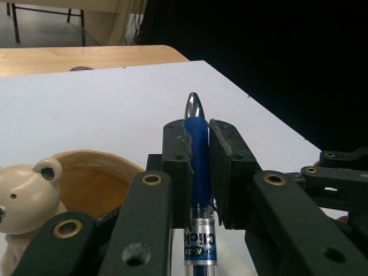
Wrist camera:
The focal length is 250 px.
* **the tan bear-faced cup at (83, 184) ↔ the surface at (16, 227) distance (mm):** 66
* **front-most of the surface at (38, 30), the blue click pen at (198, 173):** blue click pen at (198, 173)
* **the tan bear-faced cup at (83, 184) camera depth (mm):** 152
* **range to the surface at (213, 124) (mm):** 96
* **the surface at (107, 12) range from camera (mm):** 1656
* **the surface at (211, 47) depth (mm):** 1217
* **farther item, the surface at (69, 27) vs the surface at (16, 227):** surface at (69, 27)
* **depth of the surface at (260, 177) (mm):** 73
